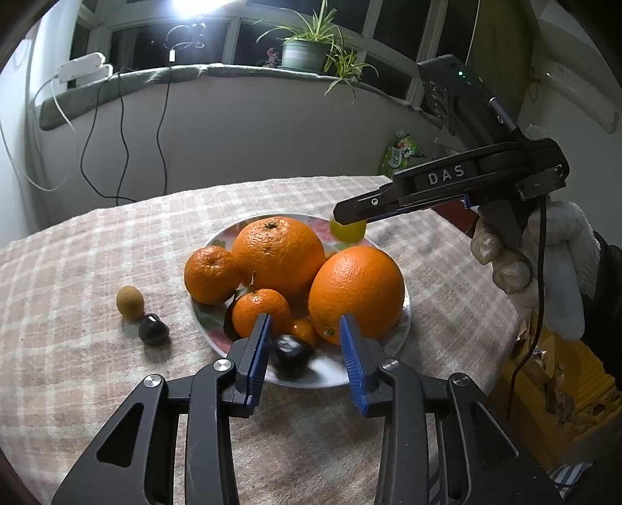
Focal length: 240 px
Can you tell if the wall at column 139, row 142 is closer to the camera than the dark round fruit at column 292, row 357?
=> No
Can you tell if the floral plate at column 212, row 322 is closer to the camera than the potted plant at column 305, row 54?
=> Yes
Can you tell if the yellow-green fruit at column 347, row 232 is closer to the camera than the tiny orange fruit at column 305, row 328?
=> No
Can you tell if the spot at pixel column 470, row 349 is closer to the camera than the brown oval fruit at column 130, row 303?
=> No
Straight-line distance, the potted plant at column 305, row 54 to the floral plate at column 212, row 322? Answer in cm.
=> 72.8cm
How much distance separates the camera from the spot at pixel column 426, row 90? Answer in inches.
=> 5.7in
